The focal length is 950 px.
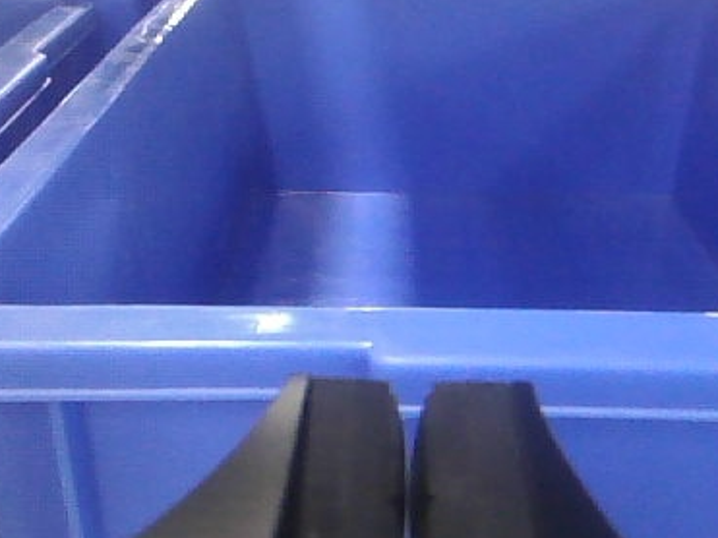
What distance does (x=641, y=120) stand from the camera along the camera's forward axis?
0.659 meters

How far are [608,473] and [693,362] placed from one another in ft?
0.129

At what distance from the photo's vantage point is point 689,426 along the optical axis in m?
0.229

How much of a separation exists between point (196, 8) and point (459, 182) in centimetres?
24.1

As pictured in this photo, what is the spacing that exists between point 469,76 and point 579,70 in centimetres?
7.6

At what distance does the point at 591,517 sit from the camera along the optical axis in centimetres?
9.1

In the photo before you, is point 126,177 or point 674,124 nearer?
point 126,177

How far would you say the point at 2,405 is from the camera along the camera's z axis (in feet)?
0.763

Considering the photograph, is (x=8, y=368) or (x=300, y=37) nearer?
(x=8, y=368)

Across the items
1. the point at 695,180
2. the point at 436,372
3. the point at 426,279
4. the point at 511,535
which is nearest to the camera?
the point at 511,535

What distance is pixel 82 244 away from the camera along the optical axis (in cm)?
33.1

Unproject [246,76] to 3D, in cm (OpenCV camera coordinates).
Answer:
(-7.6, -13.1, 64.3)

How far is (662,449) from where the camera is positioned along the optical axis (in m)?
0.233

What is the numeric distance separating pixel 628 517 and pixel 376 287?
0.333 meters

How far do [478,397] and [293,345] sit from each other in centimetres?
10.7

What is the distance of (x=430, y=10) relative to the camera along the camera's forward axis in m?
0.635

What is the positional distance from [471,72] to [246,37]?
15.6cm

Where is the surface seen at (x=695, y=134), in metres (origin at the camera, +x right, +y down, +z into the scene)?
(0.226, -0.091, 0.634)

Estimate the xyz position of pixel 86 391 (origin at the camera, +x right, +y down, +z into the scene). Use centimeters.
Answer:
(-6.2, 2.8, 22.1)

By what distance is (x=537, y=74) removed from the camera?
65.0 centimetres

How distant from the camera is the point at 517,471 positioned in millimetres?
98

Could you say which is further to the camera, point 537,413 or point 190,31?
point 190,31

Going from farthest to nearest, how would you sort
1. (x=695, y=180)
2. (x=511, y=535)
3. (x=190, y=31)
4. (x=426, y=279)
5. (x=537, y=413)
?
(x=695, y=180) > (x=426, y=279) > (x=190, y=31) > (x=537, y=413) > (x=511, y=535)
